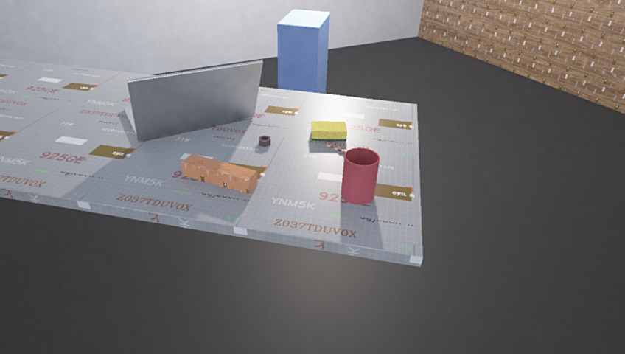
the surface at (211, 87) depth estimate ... 105.6 cm.
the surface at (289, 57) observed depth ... 218.0 cm.
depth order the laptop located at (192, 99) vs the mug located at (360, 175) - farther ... The laptop.
